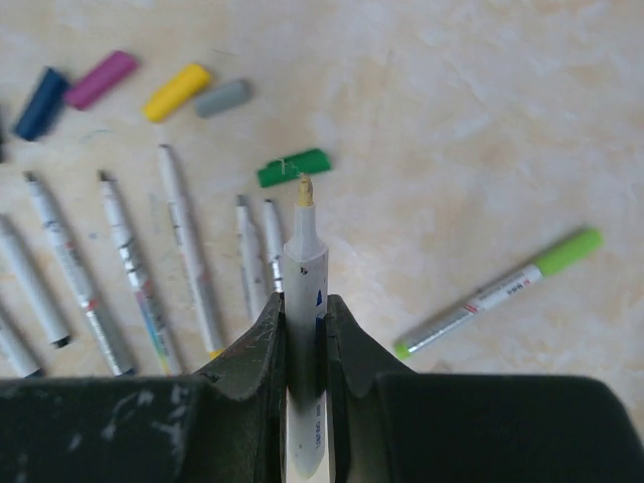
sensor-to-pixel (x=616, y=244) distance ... 9.7 inches
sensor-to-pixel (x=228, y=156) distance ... 9.0 inches
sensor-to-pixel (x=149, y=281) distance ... 9.3 inches
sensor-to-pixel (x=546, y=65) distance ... 9.1 inches
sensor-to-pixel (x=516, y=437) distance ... 1.2 inches
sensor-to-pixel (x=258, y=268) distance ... 9.1 inches
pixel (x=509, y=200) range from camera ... 9.4 inches
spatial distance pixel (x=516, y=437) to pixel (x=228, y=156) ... 8.7 inches
